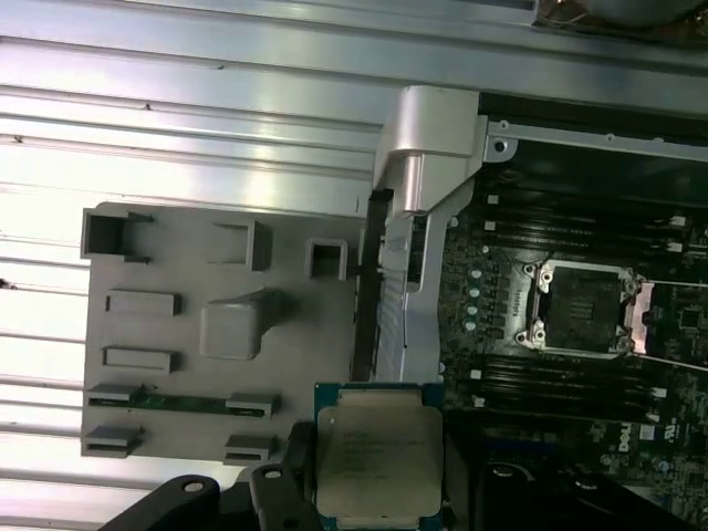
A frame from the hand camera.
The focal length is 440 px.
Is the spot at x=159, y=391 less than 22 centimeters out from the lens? No.
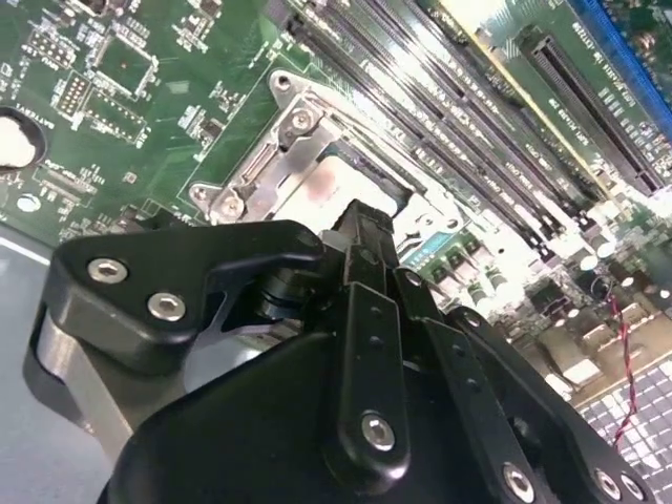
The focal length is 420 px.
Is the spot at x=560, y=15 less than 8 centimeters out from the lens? No.
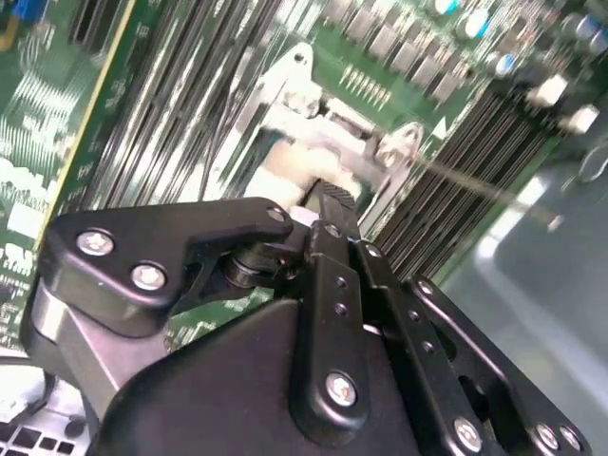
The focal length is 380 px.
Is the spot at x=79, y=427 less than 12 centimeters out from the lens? No.
